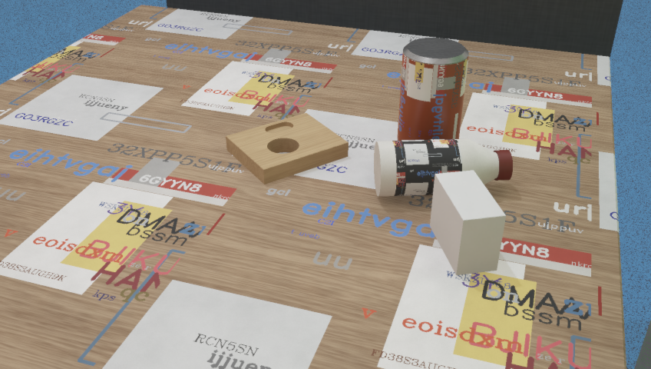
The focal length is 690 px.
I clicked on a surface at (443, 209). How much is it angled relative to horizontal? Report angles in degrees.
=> 90 degrees
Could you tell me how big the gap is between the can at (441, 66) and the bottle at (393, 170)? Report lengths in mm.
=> 15mm
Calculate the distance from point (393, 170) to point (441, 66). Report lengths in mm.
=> 113mm
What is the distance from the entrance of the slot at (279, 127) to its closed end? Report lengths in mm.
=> 5mm
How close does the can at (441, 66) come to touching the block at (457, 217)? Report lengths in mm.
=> 99mm
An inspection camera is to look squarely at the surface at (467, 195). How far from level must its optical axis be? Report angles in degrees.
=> 90 degrees
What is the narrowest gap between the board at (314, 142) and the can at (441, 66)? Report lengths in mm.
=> 54mm
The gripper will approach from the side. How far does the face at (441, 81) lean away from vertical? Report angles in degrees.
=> 0 degrees
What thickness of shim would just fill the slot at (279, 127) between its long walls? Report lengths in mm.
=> 18mm
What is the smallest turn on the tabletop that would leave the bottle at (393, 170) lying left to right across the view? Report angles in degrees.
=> 3 degrees
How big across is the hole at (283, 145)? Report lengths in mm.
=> 34mm
